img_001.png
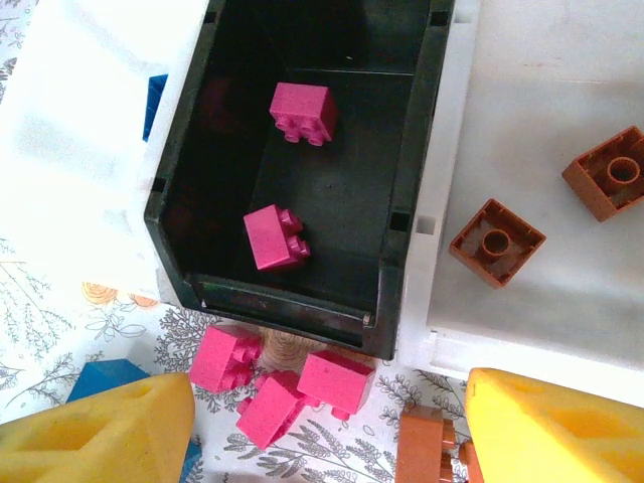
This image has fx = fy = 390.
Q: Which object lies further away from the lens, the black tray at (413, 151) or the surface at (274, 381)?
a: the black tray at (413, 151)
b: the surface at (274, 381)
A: b
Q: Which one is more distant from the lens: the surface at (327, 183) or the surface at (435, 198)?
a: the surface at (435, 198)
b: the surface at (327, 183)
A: b
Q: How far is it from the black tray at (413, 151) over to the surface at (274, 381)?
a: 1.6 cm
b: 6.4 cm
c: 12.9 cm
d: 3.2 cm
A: c
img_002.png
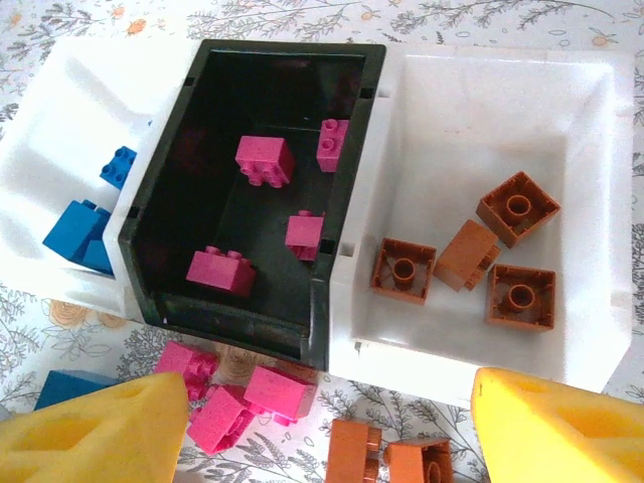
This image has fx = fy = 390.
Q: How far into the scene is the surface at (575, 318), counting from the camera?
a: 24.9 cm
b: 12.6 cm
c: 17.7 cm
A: c
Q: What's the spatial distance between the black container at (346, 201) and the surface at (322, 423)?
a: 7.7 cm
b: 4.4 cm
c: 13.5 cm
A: c
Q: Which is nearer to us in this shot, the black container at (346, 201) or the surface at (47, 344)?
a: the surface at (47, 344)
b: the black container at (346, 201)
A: b
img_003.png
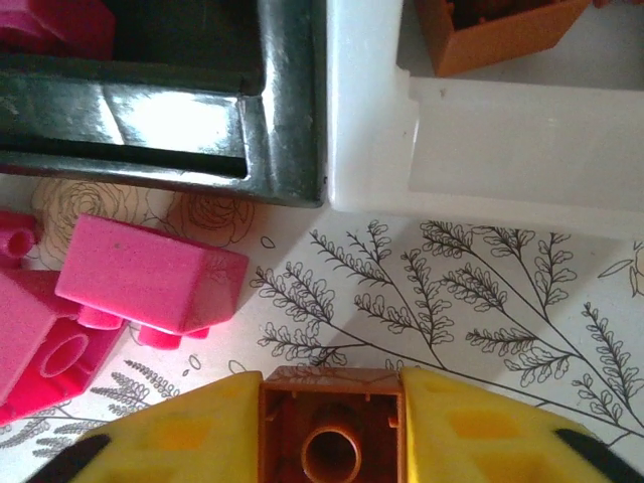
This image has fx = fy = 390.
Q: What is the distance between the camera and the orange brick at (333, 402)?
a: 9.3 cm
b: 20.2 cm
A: a
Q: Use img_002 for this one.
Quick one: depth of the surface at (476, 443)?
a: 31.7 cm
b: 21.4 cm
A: b
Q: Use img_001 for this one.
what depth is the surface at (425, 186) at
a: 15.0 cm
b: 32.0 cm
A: a
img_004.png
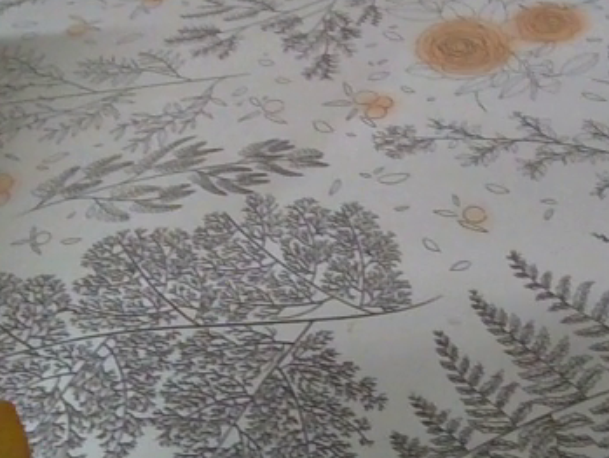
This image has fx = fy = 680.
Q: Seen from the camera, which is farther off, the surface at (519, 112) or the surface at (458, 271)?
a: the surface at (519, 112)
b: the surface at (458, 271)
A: a
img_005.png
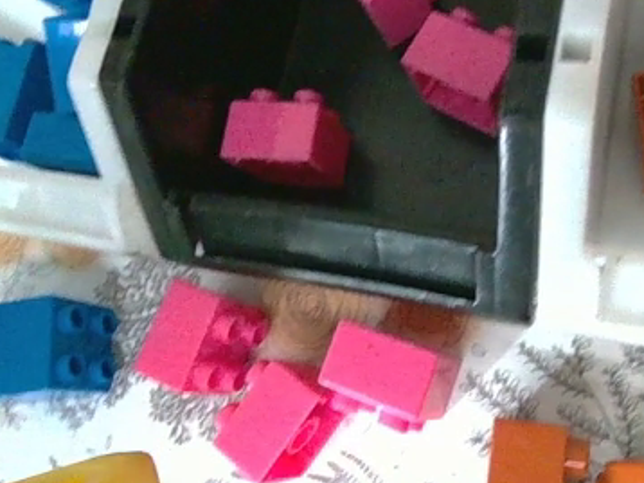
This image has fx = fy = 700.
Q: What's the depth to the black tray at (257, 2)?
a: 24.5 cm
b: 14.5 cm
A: a
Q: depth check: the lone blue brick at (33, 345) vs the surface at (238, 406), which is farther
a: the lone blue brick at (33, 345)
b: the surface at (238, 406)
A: a
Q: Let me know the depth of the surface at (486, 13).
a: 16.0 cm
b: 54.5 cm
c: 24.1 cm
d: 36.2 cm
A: c
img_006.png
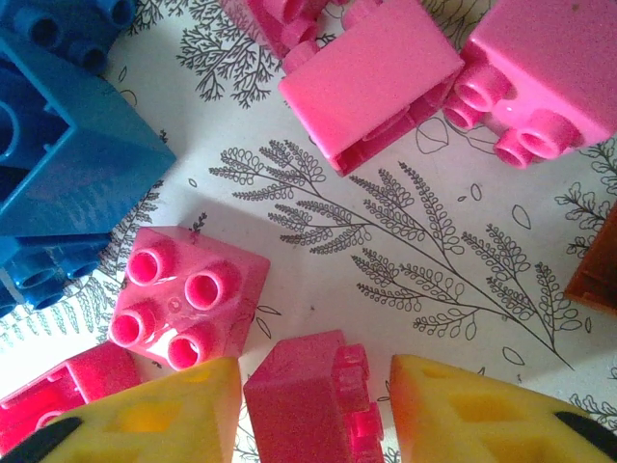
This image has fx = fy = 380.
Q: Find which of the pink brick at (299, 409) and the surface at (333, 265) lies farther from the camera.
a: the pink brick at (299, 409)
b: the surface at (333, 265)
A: b
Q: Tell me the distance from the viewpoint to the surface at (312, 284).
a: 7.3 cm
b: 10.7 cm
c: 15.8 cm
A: b
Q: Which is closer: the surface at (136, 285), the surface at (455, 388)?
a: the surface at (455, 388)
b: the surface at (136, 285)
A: a
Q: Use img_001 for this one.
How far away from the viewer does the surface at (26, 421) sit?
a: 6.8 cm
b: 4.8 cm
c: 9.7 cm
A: a
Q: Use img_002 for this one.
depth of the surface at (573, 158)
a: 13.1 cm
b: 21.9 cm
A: b
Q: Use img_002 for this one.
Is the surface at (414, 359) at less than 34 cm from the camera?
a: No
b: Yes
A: b
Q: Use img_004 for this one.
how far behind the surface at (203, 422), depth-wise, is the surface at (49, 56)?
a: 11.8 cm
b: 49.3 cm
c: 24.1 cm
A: a
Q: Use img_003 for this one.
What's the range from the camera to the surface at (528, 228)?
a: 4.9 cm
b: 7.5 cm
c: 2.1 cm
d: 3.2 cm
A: b
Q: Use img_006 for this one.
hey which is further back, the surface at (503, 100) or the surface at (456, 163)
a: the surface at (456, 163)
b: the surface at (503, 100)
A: a
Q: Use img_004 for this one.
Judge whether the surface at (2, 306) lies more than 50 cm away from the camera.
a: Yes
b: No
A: b
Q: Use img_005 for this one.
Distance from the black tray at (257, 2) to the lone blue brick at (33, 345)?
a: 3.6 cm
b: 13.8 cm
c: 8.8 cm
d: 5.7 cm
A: b
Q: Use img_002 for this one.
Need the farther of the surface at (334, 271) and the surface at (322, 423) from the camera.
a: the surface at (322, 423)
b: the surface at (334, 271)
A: a
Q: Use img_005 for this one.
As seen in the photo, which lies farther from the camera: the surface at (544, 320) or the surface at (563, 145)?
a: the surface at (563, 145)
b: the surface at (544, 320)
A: b
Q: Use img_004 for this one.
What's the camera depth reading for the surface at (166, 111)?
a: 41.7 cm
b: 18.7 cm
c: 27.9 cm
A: c
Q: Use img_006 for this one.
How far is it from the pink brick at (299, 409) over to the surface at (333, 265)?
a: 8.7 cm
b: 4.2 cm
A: b
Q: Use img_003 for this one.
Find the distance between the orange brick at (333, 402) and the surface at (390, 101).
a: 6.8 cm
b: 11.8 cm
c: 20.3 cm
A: a
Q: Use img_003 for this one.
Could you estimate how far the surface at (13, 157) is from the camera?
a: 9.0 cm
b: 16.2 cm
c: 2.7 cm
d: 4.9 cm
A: a
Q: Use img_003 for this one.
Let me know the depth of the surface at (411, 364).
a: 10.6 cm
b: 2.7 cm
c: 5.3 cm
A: a
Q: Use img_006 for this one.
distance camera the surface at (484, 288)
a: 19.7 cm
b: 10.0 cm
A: b
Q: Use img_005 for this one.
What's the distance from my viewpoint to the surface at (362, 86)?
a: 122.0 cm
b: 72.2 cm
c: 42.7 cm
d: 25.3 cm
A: d
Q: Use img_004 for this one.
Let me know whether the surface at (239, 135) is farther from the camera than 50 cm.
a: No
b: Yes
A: a
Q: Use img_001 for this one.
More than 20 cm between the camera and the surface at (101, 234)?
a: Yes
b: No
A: a
